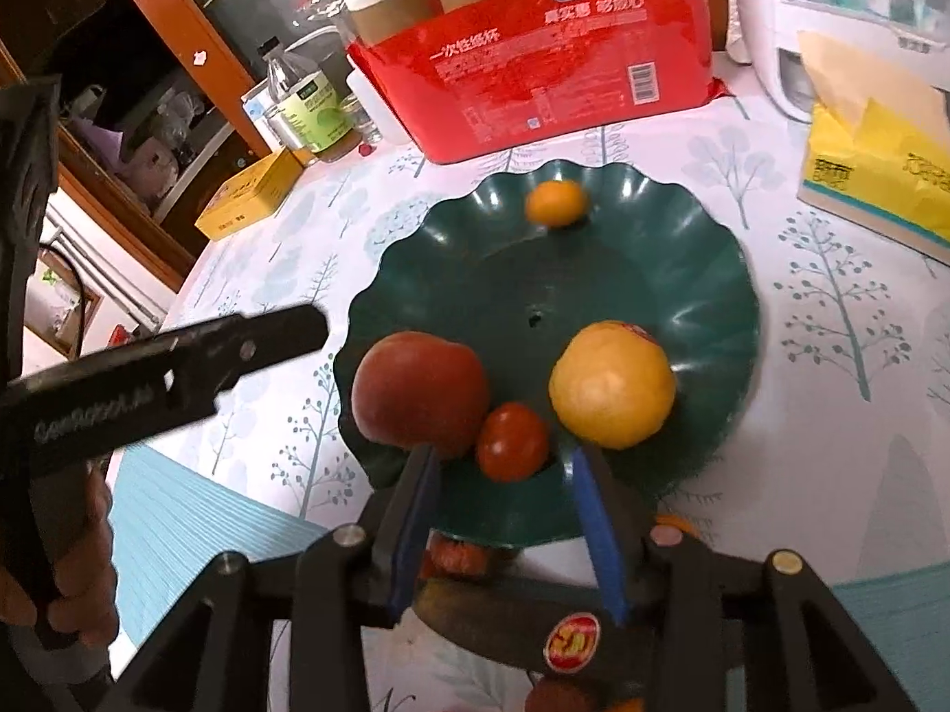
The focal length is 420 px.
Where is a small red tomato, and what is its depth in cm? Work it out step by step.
Location: (512, 441)
Edge pixels: (483, 473), (540, 416)
Span in the image = √((540 − 483)² + (473 − 416)²) = 81 px
Actual span ≈ 3.7 cm
Distance = focal length × actual span ÷ span in the image = 420 × 3.7 ÷ 81 = 19.2 cm
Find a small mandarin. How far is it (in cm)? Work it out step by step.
Location: (557, 204)
Edge pixels: (525, 203), (589, 203)
Span in the image = 589 − 525 = 64 px
Actual span ≈ 3.9 cm
Distance = focal length × actual span ÷ span in the image = 420 × 3.9 ÷ 64 = 25.6 cm
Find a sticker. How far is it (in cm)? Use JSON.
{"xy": [573, 640], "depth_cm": 12.6}
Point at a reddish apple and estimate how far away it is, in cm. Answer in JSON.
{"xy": [422, 389], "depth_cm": 17.3}
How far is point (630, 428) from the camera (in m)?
0.159
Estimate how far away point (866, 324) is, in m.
0.165
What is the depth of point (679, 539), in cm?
7.3
